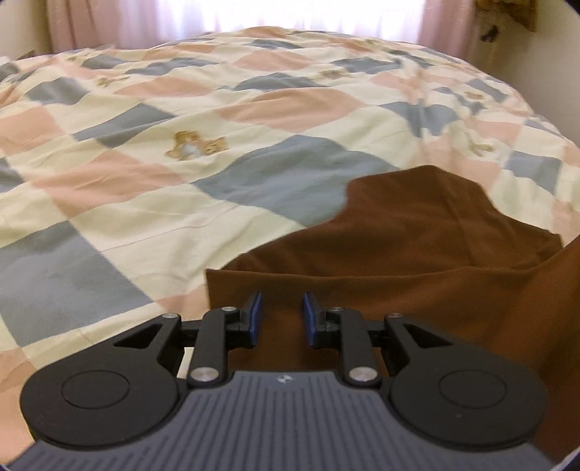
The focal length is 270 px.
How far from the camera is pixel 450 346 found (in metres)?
0.063

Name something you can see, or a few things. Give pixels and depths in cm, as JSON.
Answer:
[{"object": "checked quilt", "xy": [181, 144], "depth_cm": 30.9}, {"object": "brown garment", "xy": [416, 246], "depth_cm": 20.3}]

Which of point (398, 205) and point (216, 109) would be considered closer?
point (398, 205)

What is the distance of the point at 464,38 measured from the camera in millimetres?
1115

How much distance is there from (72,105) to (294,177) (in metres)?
0.480

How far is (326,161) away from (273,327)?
7.31 inches

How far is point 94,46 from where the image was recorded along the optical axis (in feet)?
3.205

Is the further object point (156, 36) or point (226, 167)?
point (156, 36)

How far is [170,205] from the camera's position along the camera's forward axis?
24.6 centimetres

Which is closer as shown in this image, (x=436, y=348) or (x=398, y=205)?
(x=436, y=348)

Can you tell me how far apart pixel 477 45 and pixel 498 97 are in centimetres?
115.2

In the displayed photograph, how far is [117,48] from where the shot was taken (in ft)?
3.402

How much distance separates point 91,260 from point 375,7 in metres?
1.688

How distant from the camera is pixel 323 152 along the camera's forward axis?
11.24 inches

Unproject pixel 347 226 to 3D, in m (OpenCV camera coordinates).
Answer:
(0.048, -0.004, 0.208)

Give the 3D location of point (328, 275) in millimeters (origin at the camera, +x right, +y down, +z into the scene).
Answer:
(30, 31, 187)

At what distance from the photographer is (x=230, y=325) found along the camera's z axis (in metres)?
0.095

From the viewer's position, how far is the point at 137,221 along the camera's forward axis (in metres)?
0.227
